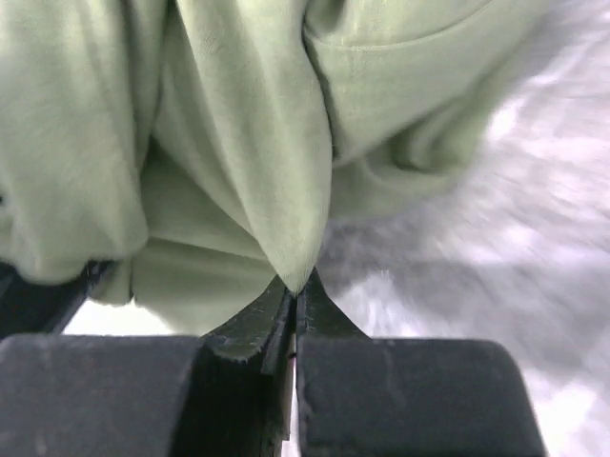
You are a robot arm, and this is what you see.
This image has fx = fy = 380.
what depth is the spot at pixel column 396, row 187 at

13.5 cm

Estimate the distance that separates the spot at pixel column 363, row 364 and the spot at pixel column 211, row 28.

10.4 cm

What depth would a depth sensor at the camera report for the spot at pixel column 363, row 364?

3.2 cm

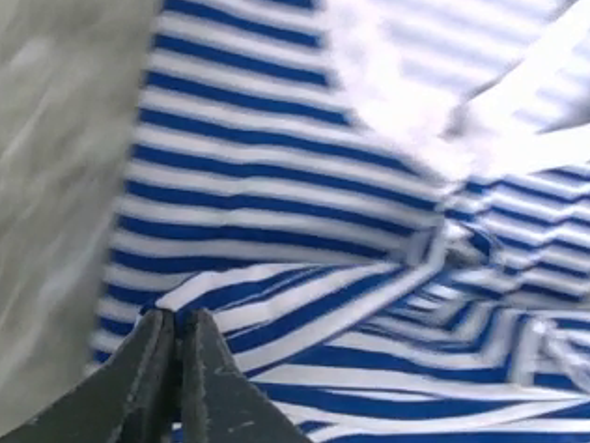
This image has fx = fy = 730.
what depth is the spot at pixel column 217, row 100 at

20.6 cm

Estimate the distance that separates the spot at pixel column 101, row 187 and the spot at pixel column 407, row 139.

10.3 cm

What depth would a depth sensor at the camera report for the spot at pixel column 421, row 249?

25.4 cm

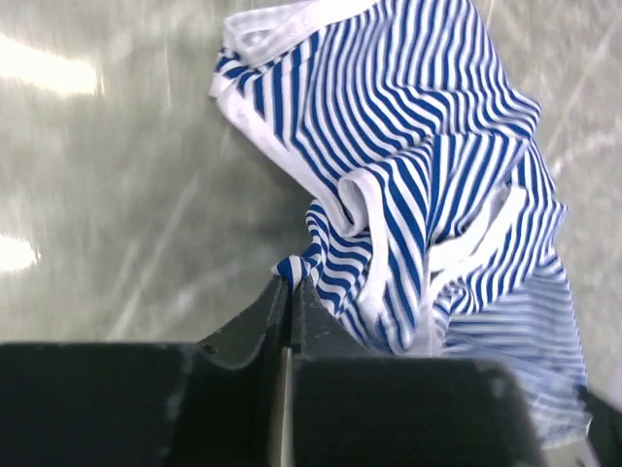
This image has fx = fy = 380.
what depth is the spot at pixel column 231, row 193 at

23.3 cm

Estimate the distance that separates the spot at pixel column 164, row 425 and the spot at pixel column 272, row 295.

7.8 cm

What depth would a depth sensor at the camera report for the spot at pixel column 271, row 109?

21.8 cm

